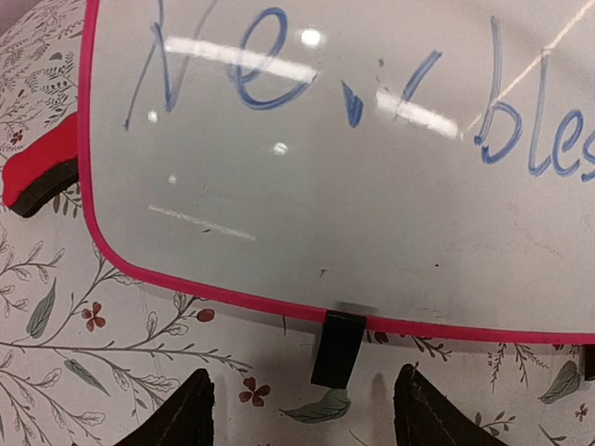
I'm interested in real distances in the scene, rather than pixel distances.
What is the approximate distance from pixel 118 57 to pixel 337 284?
0.105 meters

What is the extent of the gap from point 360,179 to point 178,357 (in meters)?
0.102

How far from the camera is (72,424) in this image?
0.101m

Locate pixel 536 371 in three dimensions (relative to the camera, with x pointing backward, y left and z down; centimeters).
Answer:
(-11.5, -11.9, 7.5)

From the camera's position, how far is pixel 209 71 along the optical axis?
8.2 cm

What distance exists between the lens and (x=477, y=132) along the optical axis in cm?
7.8

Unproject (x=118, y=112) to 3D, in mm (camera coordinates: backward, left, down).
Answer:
(-89, 60, -36)

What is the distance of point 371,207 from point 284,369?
7.6cm

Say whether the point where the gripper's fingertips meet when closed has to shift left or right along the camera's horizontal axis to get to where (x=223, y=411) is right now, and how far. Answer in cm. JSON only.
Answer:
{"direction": "left", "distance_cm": 3.2}

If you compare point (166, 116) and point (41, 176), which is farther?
point (41, 176)

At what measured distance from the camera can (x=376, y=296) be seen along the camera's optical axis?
3.94 inches

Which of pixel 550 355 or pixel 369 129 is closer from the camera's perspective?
pixel 369 129

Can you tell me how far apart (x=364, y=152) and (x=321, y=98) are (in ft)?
0.062

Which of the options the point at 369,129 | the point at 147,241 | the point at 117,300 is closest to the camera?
the point at 369,129

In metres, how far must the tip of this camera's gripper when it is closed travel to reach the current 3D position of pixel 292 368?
0.027

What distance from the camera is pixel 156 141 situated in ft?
0.300

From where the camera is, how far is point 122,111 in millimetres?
89

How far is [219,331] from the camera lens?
125mm

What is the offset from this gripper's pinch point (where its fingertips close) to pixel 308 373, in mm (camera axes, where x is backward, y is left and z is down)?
(-25, -2, 9)

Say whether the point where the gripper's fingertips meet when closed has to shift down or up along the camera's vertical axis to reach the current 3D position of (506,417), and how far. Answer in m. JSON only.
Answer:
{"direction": "down", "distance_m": 0.041}

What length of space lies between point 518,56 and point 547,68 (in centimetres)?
1.1

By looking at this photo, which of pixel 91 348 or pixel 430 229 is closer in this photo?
pixel 430 229

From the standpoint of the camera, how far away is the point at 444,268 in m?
0.093

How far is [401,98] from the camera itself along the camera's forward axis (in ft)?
0.257

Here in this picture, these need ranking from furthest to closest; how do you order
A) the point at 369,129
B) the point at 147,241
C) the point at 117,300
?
the point at 117,300 → the point at 147,241 → the point at 369,129

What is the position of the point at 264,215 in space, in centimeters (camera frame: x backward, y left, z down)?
(-9.5, 1.0, -0.2)

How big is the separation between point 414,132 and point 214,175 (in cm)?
5.9
